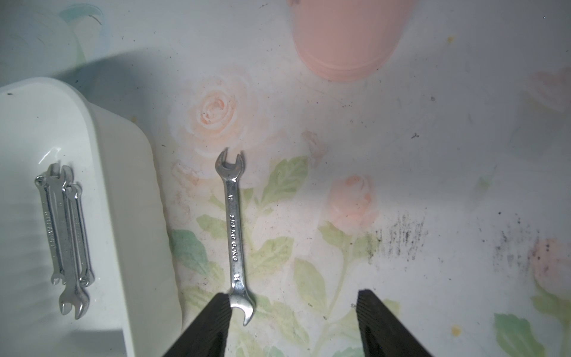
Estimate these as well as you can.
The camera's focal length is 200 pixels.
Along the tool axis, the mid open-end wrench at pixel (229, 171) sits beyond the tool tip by 10.8 centimetres.
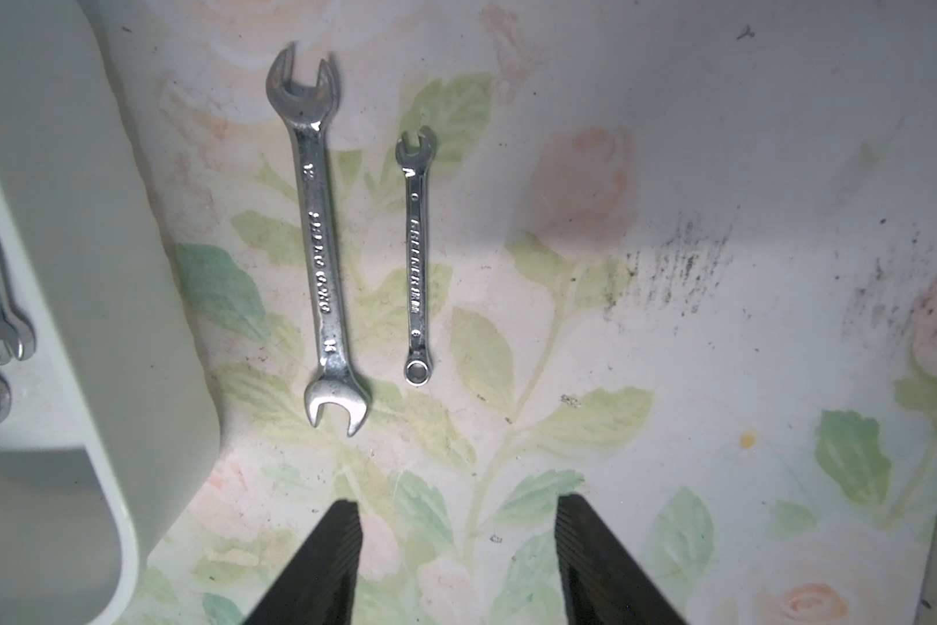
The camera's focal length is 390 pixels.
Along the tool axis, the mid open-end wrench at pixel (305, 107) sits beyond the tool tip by 10.3 centimetres.
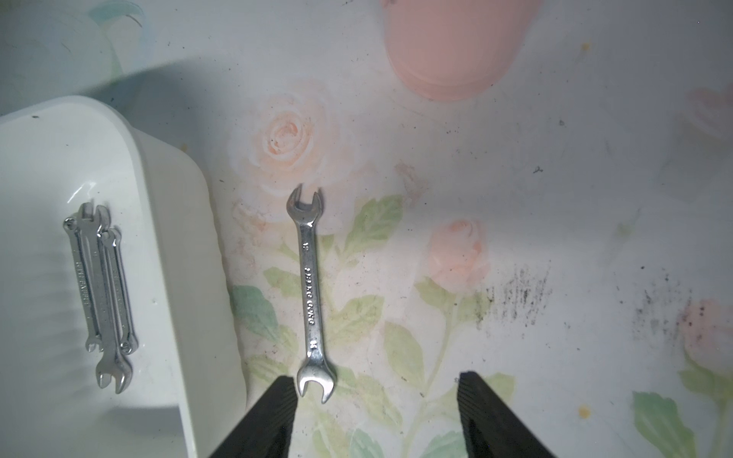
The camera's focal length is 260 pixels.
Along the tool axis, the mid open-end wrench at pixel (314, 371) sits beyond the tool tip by 6.8 centimetres.
